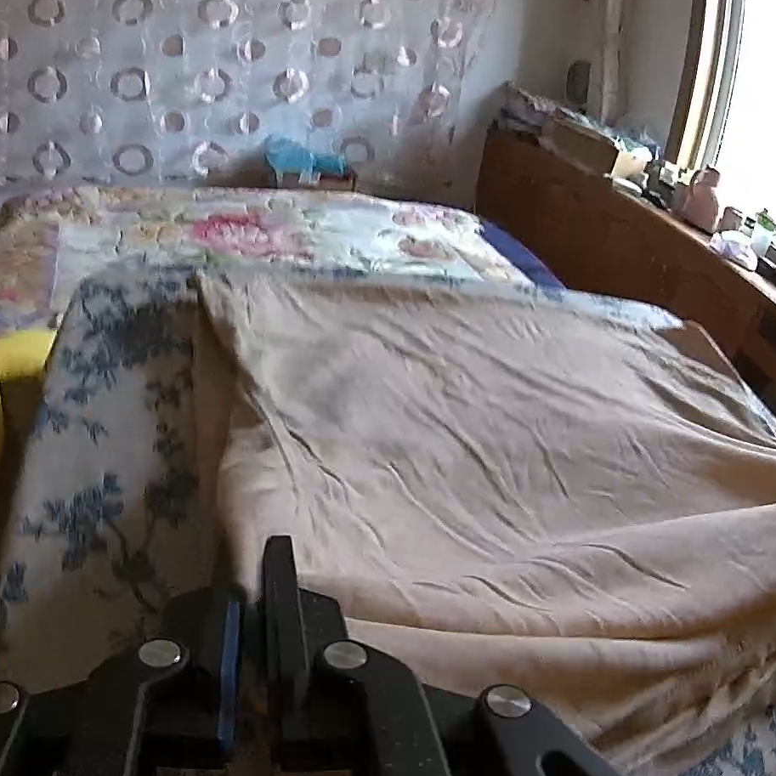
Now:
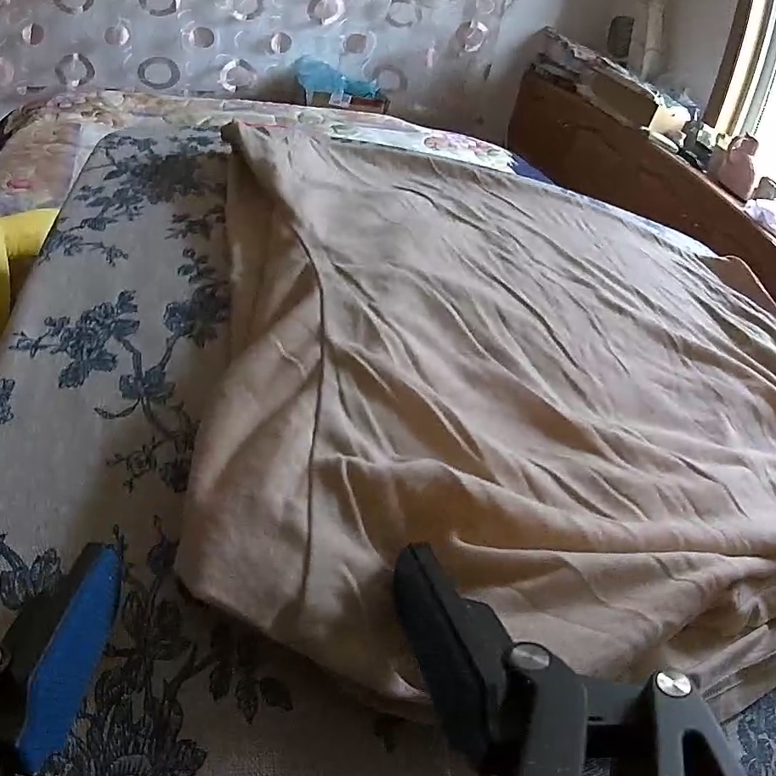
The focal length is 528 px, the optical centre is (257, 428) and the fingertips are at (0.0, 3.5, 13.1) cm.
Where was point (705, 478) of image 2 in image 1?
[639, 578]
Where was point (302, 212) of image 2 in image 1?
[259, 377]
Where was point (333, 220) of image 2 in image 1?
[288, 382]
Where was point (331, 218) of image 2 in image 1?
[287, 380]
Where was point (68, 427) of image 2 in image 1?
[74, 607]
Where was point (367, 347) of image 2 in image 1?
[318, 525]
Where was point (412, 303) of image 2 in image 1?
[356, 469]
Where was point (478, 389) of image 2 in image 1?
[416, 553]
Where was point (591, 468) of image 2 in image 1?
[521, 597]
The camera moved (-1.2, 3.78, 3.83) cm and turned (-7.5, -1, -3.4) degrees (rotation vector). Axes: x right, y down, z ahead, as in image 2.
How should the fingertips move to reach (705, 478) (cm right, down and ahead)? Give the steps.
In image 1: (639, 578)
Lens distortion: too large to triangulate
Estimated depth ≈ 15.1 cm
Right of the camera ≈ 17.7 cm
Down from the camera ≈ 2.0 cm
Offset = (right, down, depth) − fingertips = (17.7, 2.0, 15.1) − (0.0, 3.5, 13.1) = (17.7, -1.5, 2.0) cm
Is that point where the fingertips would close? no
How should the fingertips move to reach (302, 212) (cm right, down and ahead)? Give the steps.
In image 1: (259, 377)
Lens distortion: too large to triangulate
Estimated depth ≈ 22.0 cm
Right of the camera ≈ 2.0 cm
Down from the camera ≈ -9.6 cm
Offset = (right, down, depth) − fingertips = (2.0, -9.6, 22.0) − (0.0, 3.5, 13.1) = (2.0, -13.1, 8.9) cm
Is that point where the fingertips would close? no
